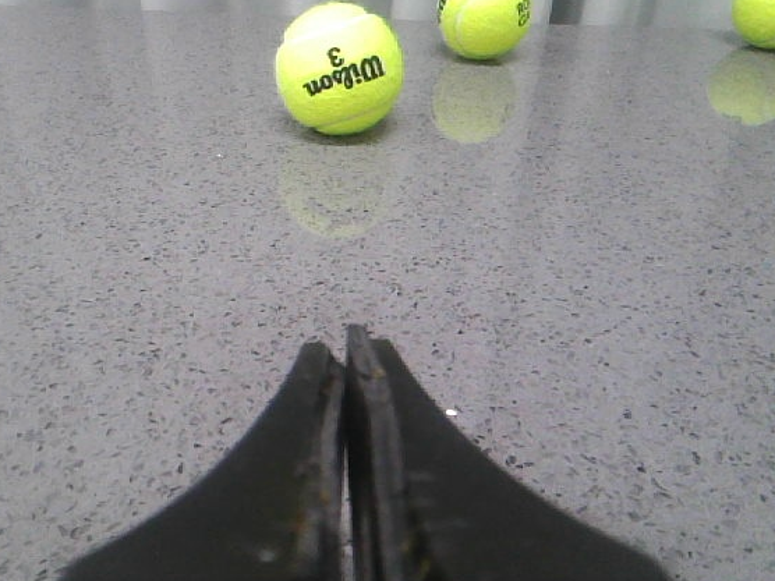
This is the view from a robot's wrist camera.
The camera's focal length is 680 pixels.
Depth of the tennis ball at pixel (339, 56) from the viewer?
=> The tennis ball at pixel (339, 56) sits about 34.2 centimetres away.
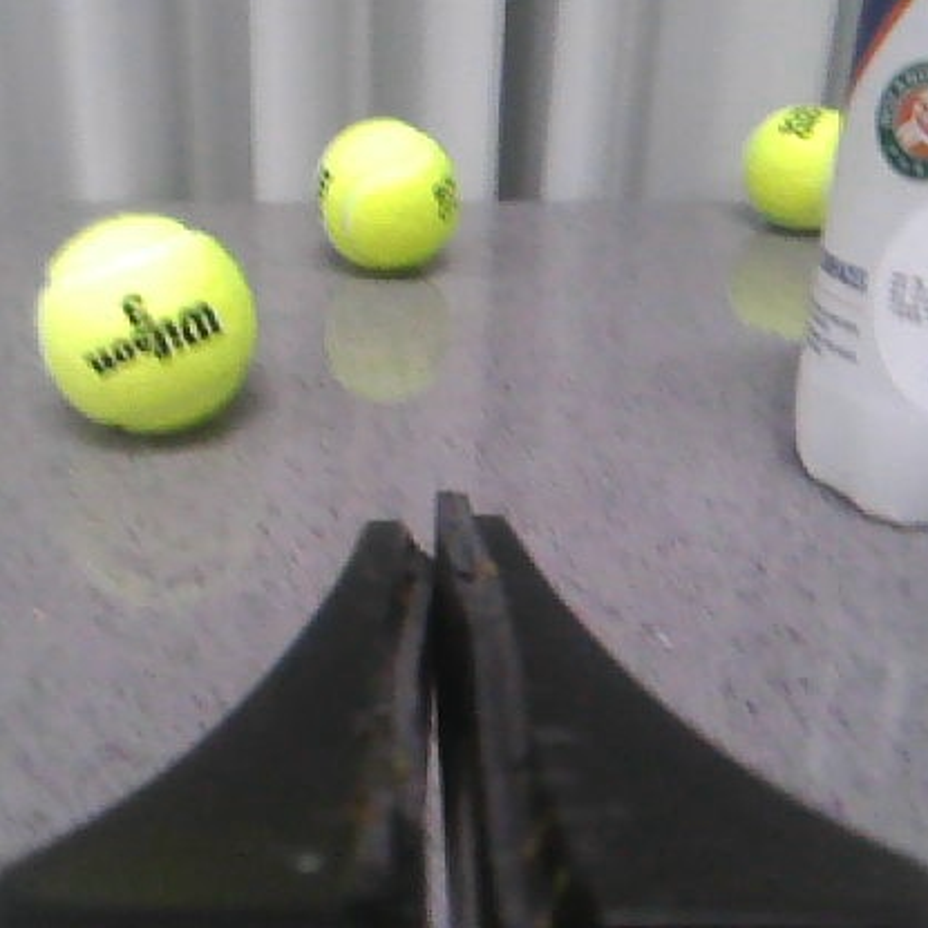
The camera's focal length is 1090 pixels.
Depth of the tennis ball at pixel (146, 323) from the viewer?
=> The tennis ball at pixel (146, 323) sits about 33.3 centimetres away.
